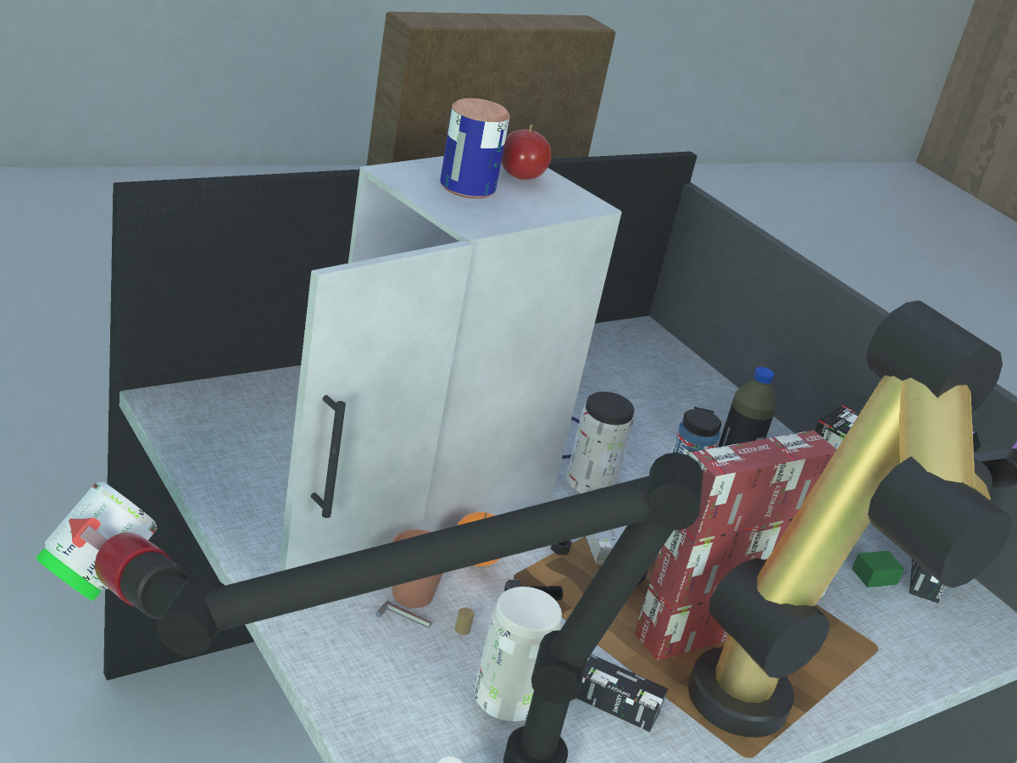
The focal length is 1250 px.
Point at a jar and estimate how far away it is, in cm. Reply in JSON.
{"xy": [84, 557], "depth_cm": 135.5}
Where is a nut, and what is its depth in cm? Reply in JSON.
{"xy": [562, 548], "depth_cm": 176.7}
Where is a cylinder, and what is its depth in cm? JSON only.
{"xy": [464, 620], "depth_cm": 158.5}
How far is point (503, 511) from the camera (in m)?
1.828
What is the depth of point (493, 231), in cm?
152.9
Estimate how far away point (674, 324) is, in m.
2.420
